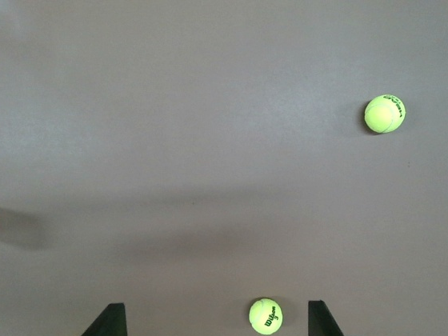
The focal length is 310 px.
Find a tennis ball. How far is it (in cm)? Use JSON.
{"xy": [384, 114], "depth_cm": 53.4}
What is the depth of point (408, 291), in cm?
64.4
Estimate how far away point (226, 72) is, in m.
0.598
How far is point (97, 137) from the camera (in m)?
0.637
